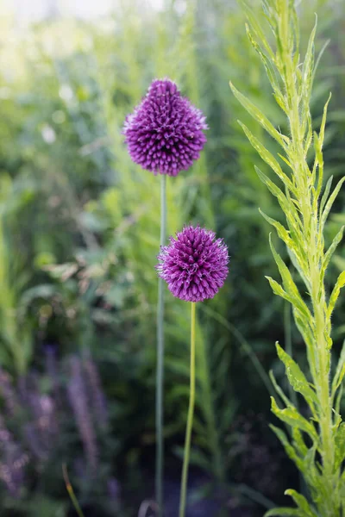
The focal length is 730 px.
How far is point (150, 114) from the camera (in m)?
0.33
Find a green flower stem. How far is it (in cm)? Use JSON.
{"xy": [316, 280], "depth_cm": 25.8}
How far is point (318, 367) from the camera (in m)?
0.27
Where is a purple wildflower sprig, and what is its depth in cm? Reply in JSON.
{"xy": [165, 130], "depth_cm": 32.8}
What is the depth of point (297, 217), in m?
0.26
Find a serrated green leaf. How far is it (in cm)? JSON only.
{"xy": [308, 69], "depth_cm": 24.5}
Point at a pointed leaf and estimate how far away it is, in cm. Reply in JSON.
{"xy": [267, 158], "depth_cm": 24.9}
